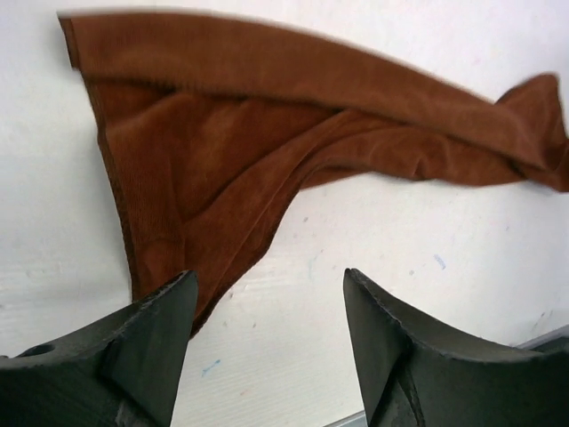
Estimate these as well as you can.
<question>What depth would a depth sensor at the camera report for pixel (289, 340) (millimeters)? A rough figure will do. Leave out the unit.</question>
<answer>287</answer>
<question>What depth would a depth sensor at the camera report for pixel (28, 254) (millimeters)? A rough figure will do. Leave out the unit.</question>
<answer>196</answer>
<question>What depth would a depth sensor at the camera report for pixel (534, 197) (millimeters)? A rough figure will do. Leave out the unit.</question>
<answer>470</answer>
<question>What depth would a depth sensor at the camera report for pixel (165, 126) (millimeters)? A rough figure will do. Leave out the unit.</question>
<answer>218</answer>
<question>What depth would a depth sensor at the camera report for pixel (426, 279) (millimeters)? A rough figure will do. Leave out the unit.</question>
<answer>367</answer>
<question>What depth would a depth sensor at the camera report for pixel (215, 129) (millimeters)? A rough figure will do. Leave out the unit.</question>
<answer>237</answer>
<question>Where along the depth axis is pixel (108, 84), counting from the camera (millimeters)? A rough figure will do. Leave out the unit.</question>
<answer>202</answer>
